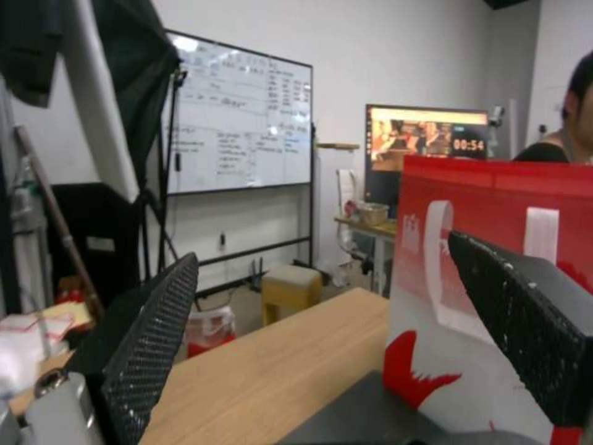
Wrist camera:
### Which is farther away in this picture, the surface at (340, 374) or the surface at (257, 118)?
surface at (257, 118)

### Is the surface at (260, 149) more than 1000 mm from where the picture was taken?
Yes

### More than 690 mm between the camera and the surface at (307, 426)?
No

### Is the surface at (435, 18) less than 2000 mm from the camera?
No

